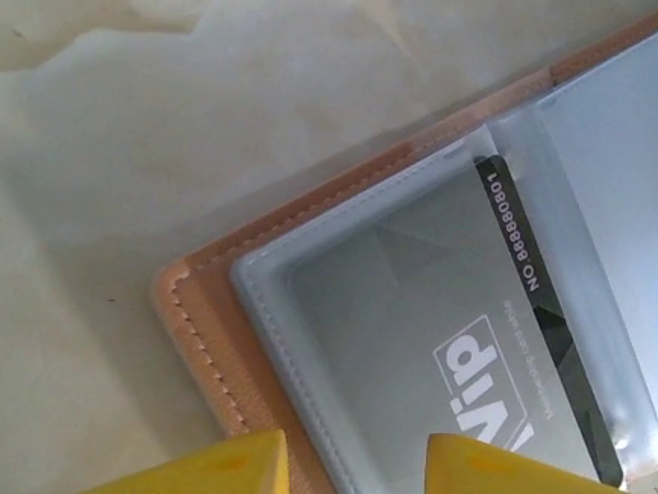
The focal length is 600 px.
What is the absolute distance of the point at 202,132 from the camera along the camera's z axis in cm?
10.9

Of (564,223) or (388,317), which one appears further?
(564,223)

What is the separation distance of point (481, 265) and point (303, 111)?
47 millimetres

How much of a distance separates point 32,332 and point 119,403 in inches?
0.73

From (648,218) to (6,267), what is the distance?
14.1 cm

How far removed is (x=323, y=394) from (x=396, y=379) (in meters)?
0.015

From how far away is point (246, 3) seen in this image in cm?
11.2

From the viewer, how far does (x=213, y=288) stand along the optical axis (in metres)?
0.104

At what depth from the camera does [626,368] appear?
14.1cm

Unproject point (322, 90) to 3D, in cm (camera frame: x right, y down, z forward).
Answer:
(-0.1, -3.1, 11.8)

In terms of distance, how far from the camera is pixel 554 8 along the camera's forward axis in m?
0.142

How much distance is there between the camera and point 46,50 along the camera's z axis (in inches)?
3.88

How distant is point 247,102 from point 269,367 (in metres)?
0.049

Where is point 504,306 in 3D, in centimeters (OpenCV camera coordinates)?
(3.7, 1.2, 12.3)

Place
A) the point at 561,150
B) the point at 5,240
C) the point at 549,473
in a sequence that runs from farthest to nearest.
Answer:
the point at 561,150 → the point at 5,240 → the point at 549,473

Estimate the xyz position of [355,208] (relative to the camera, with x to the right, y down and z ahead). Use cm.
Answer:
(0.5, -0.7, 10.9)

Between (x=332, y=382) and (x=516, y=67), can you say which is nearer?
(x=332, y=382)

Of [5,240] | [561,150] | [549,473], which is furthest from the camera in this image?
[561,150]

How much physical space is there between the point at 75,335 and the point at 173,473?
0.117 ft

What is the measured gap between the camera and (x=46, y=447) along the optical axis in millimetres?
99

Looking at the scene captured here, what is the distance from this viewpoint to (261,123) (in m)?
0.113

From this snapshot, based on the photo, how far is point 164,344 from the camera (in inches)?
4.18

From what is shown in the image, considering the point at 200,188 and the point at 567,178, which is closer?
the point at 200,188
